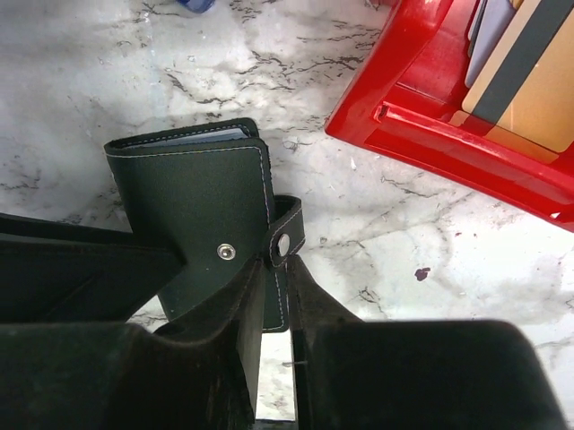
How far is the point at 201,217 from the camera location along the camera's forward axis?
159mm

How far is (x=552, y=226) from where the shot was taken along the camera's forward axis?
0.183 meters

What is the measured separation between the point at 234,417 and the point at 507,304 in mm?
194

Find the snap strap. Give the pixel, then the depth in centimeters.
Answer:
(287, 235), 15.8 centimeters

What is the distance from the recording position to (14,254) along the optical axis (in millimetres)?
115

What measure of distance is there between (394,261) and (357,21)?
0.122m

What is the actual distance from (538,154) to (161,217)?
0.558ft

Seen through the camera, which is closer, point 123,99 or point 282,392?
point 123,99

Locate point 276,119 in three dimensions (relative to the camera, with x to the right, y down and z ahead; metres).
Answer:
(-0.006, -0.046, 0.164)

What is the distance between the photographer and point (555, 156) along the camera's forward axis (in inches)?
6.04

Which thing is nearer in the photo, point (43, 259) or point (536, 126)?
point (43, 259)

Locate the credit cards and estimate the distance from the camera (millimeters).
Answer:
(529, 72), 140 millimeters

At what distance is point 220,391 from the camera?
2.39 inches

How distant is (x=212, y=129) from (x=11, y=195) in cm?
12.2

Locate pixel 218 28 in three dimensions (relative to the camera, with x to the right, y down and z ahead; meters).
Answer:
(-0.030, -0.080, 0.148)

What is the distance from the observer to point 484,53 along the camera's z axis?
0.460 ft

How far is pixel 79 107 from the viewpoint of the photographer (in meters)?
0.166

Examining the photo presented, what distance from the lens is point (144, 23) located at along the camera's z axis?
0.485 ft

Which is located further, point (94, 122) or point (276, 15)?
point (94, 122)

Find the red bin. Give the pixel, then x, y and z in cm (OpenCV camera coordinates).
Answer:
(422, 134), at (4.7, -2.9, 12.4)
